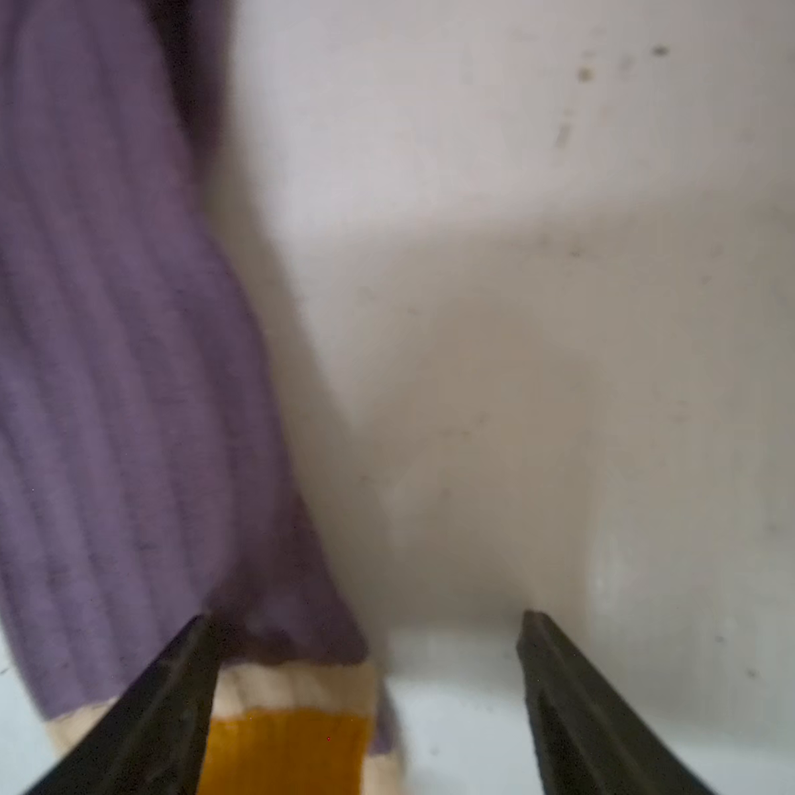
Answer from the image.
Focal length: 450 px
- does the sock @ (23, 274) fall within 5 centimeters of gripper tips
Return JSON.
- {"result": false}
